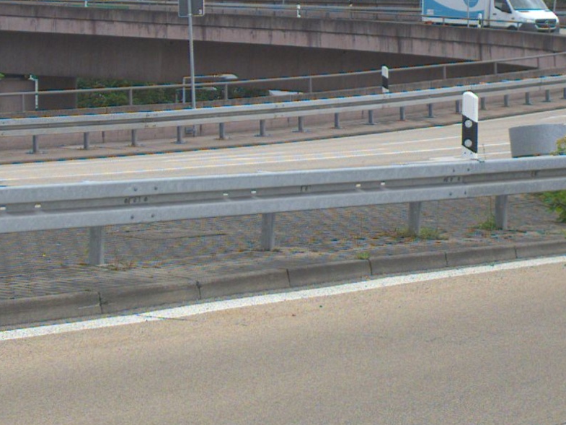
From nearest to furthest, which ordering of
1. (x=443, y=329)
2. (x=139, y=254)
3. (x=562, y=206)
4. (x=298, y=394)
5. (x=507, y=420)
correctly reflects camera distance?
(x=507, y=420), (x=298, y=394), (x=443, y=329), (x=139, y=254), (x=562, y=206)

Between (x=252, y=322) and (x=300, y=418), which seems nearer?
(x=300, y=418)

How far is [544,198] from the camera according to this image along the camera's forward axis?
24.5 meters

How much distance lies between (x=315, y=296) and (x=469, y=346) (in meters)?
2.74

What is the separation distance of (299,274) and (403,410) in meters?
5.69

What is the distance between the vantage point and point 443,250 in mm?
18944

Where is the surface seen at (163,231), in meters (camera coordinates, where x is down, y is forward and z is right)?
(0.16, 19.99, -0.97)

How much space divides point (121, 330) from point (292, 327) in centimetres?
106

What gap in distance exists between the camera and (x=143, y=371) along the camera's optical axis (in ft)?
42.5

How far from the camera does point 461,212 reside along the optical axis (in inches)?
907

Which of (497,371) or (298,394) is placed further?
(497,371)

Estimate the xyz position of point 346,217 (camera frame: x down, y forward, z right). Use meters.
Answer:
(0.04, 21.80, 0.56)

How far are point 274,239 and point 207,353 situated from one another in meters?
5.98

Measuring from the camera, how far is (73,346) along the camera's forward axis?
14.0 m

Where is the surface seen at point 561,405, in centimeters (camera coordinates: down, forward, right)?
(92, 1188, 133)

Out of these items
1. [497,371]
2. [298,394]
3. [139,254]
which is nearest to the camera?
[298,394]

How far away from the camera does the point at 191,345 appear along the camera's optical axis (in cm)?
1406

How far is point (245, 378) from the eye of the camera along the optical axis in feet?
41.6

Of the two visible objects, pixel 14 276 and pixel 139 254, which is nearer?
pixel 14 276

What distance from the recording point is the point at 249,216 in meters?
17.6

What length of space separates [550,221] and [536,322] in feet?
22.9

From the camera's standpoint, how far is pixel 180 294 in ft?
52.9

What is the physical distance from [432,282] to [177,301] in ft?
7.69
